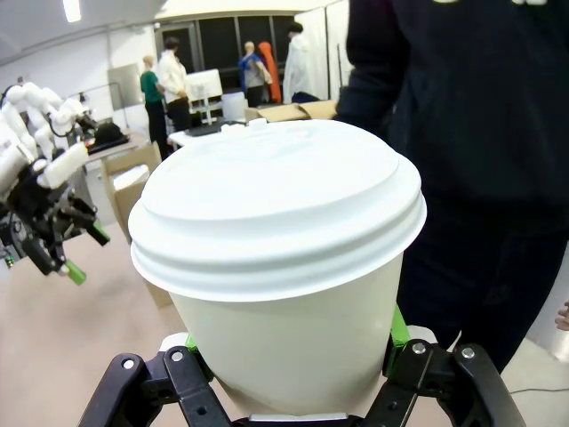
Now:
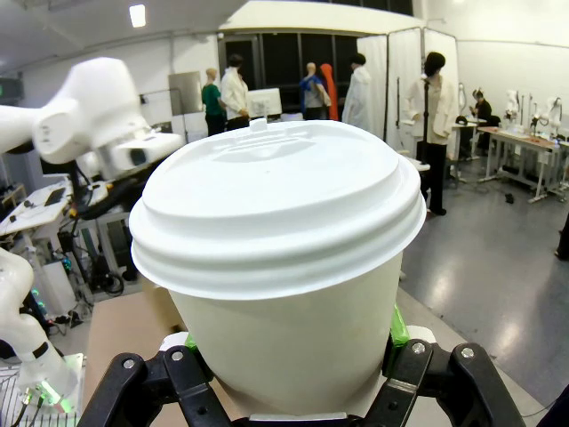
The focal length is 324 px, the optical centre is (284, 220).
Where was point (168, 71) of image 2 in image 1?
[106, 66]
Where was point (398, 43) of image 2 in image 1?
[336, 13]
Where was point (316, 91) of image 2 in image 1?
[255, 69]
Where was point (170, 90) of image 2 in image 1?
[109, 85]
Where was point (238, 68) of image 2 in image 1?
[175, 51]
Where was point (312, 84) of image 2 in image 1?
[251, 63]
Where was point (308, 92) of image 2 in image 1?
[248, 72]
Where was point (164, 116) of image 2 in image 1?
[105, 112]
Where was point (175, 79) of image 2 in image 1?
[114, 73]
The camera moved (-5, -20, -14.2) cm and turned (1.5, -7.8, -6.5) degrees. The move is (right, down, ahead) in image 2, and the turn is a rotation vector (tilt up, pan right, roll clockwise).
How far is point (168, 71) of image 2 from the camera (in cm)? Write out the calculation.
Match in image 1: (106, 66)
Lens distortion: too large to triangulate
Depth: about 567.4 cm
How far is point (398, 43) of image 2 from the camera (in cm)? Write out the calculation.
Match in image 1: (336, 13)
Lens distortion: too large to triangulate
Depth: about 433.1 cm
